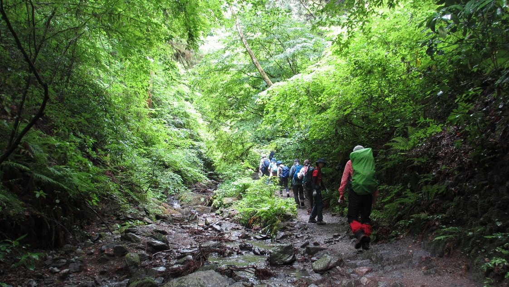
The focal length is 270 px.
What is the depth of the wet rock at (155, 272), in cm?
525.0
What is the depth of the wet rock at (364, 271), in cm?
454.3
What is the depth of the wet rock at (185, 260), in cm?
607.8
